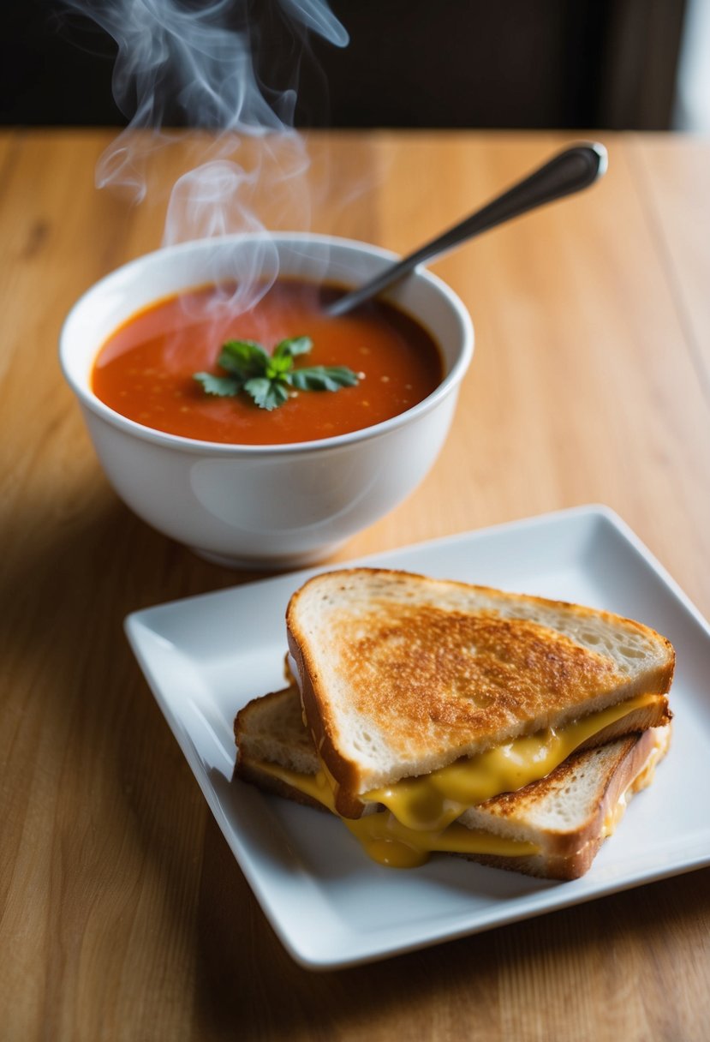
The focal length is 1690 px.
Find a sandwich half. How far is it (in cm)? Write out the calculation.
Position in the image: (484, 829)
Endpoints: (237, 766), (622, 816)
Span in pixels = √((622 - 237)² + (816 - 766)²) = 388 px
True span ≈ 11.7 cm
Distance = focal length · true span / span in pixels = 1690 · 11.7 / 388 = 51.0 cm
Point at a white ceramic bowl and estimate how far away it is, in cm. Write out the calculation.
Position in the image: (262, 477)
Endpoints: (78, 399), (447, 428)
Span in pixels = √((447 - 78)² + (428 - 399)²) = 370 px
True span ≈ 13.1 cm
Distance = focal length · true span / span in pixels = 1690 · 13.1 / 370 = 59.8 cm
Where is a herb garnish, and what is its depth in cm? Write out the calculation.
Position in the image: (271, 372)
Endpoints: (193, 374), (356, 374)
Span in pixels = 356 - 193 = 163 px
True span ≈ 5.9 cm
Distance = focal length · true span / span in pixels = 1690 · 5.9 / 163 = 61.2 cm
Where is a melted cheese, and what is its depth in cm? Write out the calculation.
Position in the image: (459, 792)
Endpoints: (347, 826), (653, 698)
Span in pixels = √((653 - 347)² + (826 - 698)²) = 332 px
True span ≈ 10.0 cm
Distance = focal length · true span / span in pixels = 1690 · 10.0 / 332 = 50.9 cm
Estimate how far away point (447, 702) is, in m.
0.529
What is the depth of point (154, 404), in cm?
61.1
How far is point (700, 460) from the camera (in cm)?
69.8
